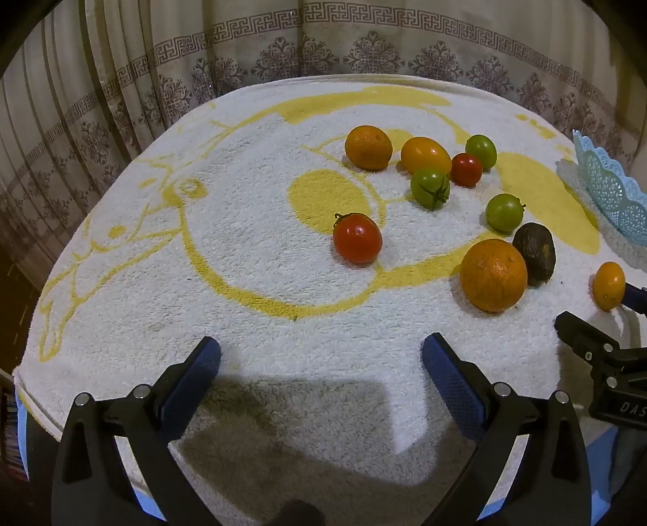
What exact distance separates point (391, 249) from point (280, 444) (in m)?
0.118

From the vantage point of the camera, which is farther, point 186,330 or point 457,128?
point 457,128

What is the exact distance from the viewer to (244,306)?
12.3cm

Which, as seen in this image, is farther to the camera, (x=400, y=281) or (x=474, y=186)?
(x=474, y=186)

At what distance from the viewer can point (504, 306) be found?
10.0 cm

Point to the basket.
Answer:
(611, 190)

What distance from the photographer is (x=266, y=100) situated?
12.34 inches

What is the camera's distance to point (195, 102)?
1.377 ft

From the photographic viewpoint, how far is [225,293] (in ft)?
0.420

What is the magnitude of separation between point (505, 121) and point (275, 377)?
1.512 feet

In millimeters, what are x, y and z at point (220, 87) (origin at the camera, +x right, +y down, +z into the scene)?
(-236, -422, 439)

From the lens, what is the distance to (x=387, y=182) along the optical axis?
18.0cm

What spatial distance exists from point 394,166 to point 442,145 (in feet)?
0.278

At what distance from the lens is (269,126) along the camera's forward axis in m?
0.246

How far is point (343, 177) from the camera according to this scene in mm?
185

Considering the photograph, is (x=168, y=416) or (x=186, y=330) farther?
(x=186, y=330)

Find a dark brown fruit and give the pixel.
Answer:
[535,253]

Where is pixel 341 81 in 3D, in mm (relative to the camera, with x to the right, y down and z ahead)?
(40, -350, 373)

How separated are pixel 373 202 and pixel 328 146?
0.089m
